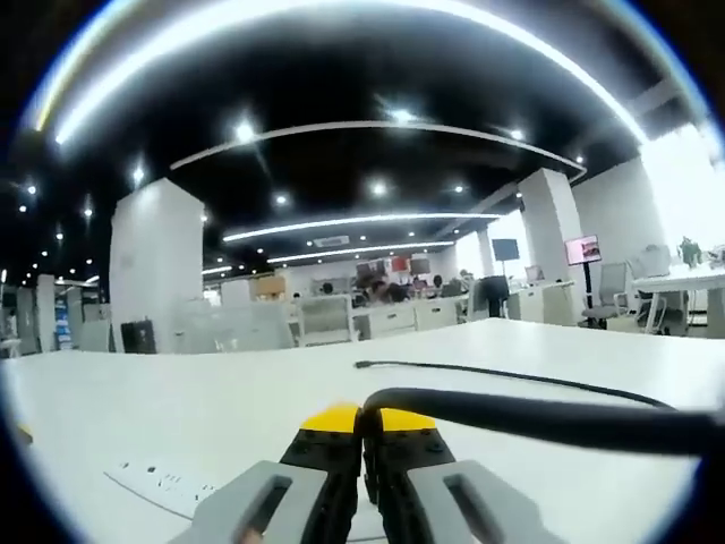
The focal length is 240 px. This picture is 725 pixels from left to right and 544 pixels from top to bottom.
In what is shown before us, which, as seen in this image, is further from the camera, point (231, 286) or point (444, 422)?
point (231, 286)

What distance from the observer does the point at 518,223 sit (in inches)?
188.00

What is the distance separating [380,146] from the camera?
2.853 meters

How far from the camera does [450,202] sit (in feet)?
15.190

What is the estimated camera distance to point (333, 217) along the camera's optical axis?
4833 millimetres

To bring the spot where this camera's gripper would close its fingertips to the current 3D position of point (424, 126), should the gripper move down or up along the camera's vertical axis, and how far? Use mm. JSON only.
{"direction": "up", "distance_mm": 1767}

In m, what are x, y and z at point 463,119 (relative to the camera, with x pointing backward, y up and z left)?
(-2.178, 2.021, -1.171)

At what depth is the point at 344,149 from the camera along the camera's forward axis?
281.9 cm

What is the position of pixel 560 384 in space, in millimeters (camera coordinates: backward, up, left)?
(-198, -115, -231)

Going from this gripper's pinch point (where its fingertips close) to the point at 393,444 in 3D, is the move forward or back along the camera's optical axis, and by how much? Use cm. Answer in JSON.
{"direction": "back", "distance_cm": 5.1}

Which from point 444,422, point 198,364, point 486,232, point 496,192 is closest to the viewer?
point 444,422

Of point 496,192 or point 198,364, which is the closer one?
point 198,364

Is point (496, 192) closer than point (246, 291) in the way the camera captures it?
No

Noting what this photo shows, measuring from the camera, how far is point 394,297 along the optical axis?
127.71 inches

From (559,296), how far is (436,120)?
2.562m

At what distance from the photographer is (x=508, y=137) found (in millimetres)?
2387

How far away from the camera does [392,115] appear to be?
2.166 metres

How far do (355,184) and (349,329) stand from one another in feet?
9.145

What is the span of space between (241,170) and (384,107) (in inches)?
83.98

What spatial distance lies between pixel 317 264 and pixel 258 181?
2.210m

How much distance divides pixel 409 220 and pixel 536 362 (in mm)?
4705

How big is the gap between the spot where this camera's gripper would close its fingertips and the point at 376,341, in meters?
0.550

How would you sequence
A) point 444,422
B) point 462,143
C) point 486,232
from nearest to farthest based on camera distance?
point 444,422 < point 462,143 < point 486,232

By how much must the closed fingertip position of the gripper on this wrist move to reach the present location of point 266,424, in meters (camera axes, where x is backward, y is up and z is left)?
(-0.099, -0.101, 0.125)

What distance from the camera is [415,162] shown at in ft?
10.675

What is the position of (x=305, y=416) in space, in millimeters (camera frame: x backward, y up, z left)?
(-250, -152, 72)

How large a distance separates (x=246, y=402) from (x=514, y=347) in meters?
0.477
